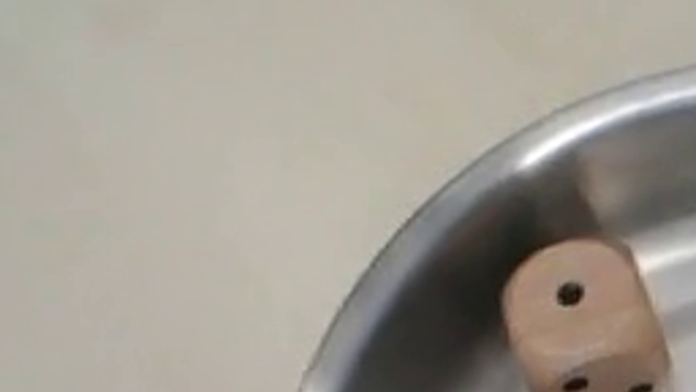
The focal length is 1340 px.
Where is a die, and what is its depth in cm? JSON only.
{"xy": [577, 308], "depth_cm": 27.0}
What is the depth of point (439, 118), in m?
0.333
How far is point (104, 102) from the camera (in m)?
0.357
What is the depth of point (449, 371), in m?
0.284
